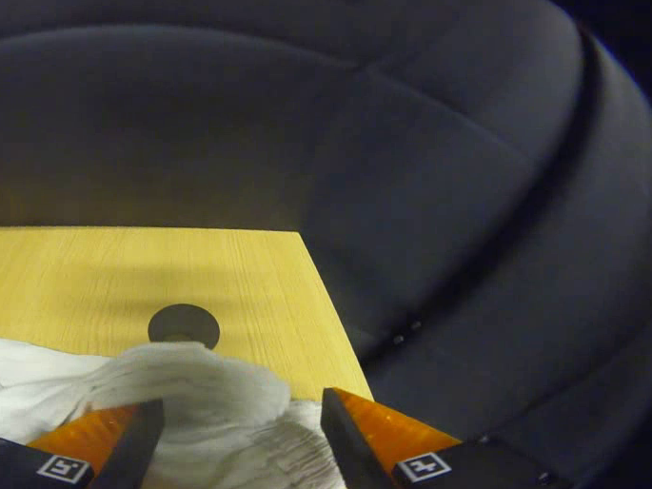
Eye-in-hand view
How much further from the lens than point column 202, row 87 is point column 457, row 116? 10.4cm
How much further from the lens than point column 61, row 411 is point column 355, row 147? 18.3cm
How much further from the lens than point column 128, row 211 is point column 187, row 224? 4.6cm
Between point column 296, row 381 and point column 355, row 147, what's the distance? 29.2cm
